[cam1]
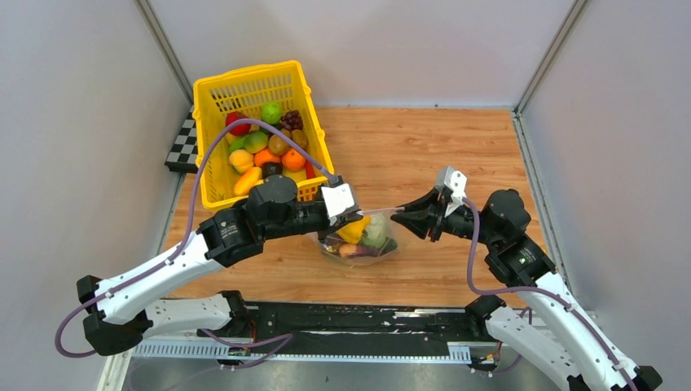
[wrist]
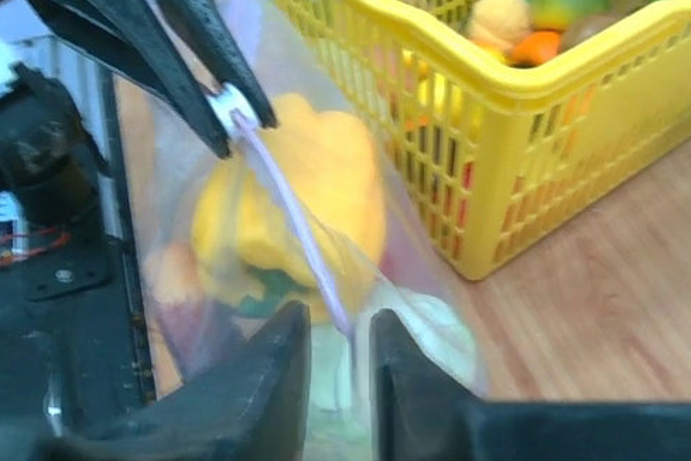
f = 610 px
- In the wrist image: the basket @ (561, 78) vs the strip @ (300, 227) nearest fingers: strip
